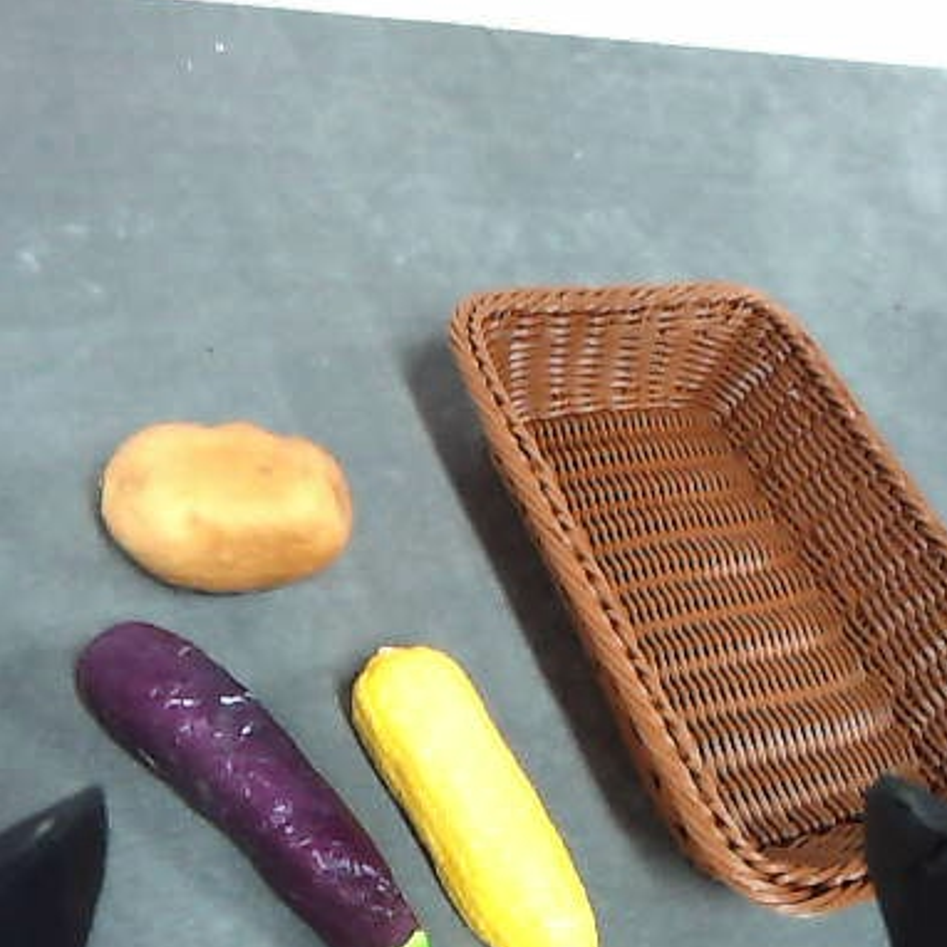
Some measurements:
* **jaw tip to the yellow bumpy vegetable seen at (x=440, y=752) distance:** 9.9 in.
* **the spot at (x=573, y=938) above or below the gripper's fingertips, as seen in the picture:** Below.
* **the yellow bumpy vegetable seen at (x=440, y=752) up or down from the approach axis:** Down.
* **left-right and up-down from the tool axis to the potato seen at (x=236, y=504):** 3.5 in left, 1.5 in down.
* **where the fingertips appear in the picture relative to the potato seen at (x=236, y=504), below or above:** Below.
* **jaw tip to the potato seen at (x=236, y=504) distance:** 11.3 in.
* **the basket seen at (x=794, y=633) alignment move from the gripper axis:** 5.4 in right, 4.8 in down.
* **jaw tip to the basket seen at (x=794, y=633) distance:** 15.7 in.
